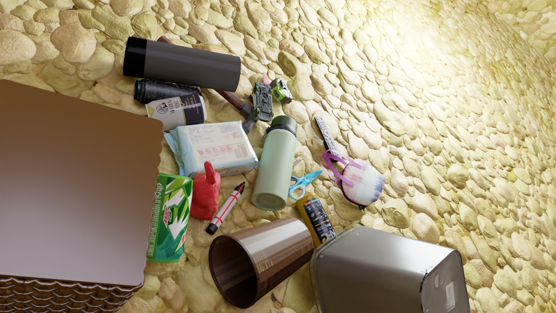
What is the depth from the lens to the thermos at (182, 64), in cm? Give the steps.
Edge pixels: (124, 55), (240, 74)
True size across the view ≈ 25.8 cm
Size in the image = √((240 − 124)² + (74 − 55)²) = 118 px
Focal length ≈ 400 px
Distance from the camera = focal length × true size / size in the image = 400 × 25.8 / 118 = 87.5 cm
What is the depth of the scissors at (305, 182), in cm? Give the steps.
Edge pixels: (320, 169), (296, 200)
True size across the view ≈ 9.4 cm
Size in the image = √((320 − 296)² + (200 − 169)²) = 39 px
Distance from the camera = focal length × true size / size in the image = 400 × 9.4 / 39 = 96.4 cm
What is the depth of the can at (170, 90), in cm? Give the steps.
Edge pixels: (133, 93), (201, 92)
True size across the view ≈ 14.5 cm
Size in the image = √((201 − 133)² + (93 − 92)²) = 68 px
Distance from the camera = focal length × true size / size in the image = 400 × 14.5 / 68 = 85.3 cm
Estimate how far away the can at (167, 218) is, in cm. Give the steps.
Edge pixels: (176, 175), (164, 263)
True size across the view ≈ 15.2 cm
Size in the image = √((176 − 164)² + (263 − 175)²) = 89 px
Distance from the camera = focal length × true size / size in the image = 400 × 15.2 / 89 = 68.3 cm
